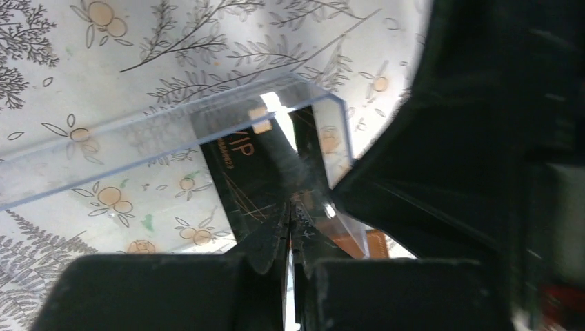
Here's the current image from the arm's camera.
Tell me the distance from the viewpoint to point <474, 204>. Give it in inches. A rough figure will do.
That's 3 in.
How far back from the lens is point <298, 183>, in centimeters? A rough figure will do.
Around 17 cm.
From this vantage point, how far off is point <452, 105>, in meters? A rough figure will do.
It's about 0.07 m away.
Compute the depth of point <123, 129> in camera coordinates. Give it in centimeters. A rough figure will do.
Point <123, 129> sits about 16 cm away.
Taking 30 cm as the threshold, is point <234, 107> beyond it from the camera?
no
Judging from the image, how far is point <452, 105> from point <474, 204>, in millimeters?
About 31 mm, straight-line.
